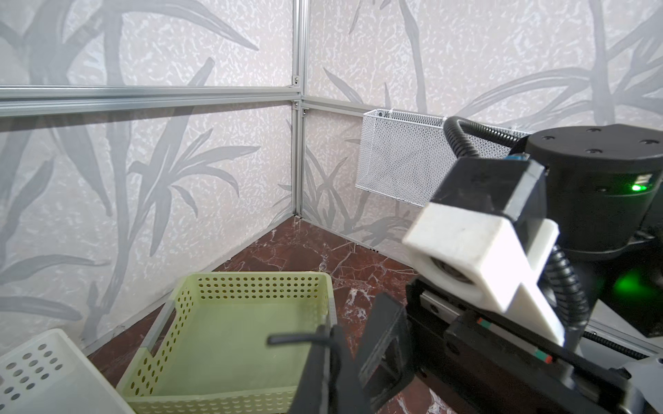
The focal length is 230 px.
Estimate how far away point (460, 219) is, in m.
0.077
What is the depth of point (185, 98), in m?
0.429
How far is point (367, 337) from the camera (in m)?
0.137
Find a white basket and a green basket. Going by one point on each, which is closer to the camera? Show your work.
White basket: at (406, 154), depth ≈ 54.8 cm
Green basket: at (212, 370), depth ≈ 39.6 cm
Depths: 39.6 < 54.8
Closer: green basket
